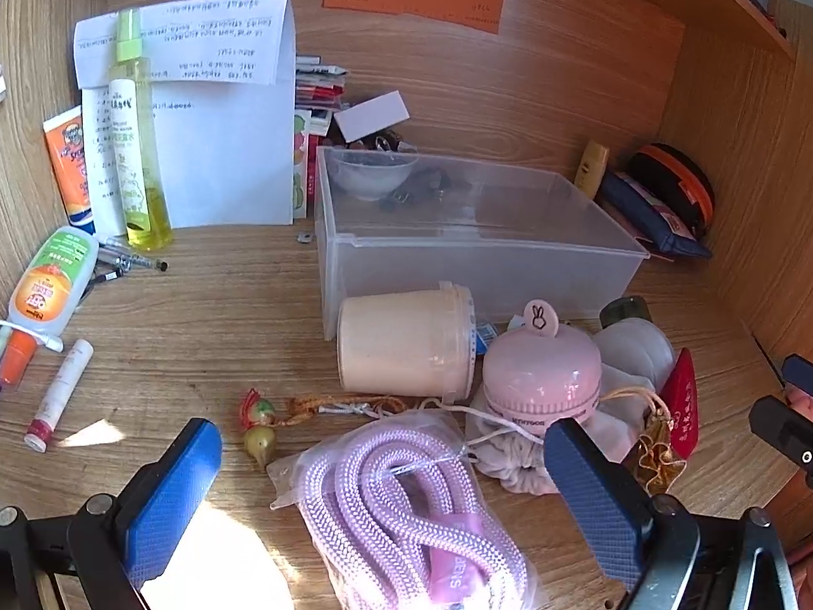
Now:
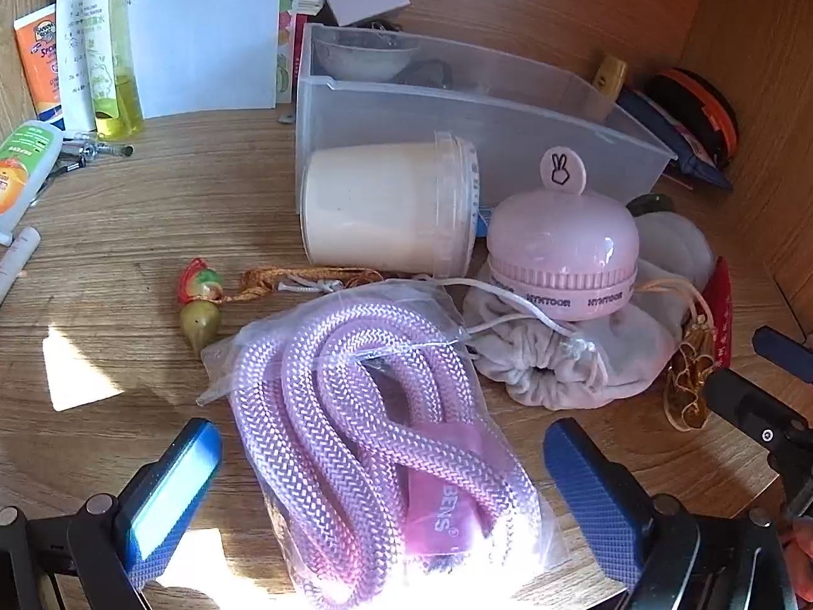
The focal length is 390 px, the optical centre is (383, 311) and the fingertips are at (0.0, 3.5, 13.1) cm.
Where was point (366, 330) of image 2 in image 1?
[395, 451]
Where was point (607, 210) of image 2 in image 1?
[575, 346]
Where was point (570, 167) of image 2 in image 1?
[546, 316]
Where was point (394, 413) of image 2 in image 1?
[418, 509]
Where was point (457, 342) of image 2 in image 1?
[461, 455]
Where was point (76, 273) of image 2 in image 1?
[135, 388]
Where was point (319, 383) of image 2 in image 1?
[364, 492]
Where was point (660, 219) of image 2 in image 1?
[626, 328]
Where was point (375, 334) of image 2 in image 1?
[401, 453]
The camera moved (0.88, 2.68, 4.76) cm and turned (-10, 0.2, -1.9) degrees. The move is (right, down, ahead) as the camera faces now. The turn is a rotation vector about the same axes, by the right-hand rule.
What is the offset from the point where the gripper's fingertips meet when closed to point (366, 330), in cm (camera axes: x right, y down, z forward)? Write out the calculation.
In image 1: (395, 451)
Lens distortion: too large to triangulate
Depth ≈ 12.9 cm
Right of the camera = (x − centre x) × depth / focal length = (366 − 383) × 12.9 / 390 = -0.6 cm
Down from the camera = (y − centre y) × depth / focal length = (330 − 311) × 12.9 / 390 = 0.6 cm
Offset = (right, down, depth) − fingertips = (-0.6, 0.6, 12.9) − (0.0, 3.5, 13.1) = (-0.6, -2.9, -0.2) cm
Between the fingers? no
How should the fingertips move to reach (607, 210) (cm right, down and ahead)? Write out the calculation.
In image 1: (575, 346)
Lens distortion: too large to triangulate
Depth ≈ 11.9 cm
Right of the camera ≈ 8.0 cm
Down from the camera ≈ -3.6 cm
Offset = (right, down, depth) − fingertips = (8.0, -3.6, 11.9) − (0.0, 3.5, 13.1) = (8.0, -7.1, -1.2) cm
Between the fingers? no
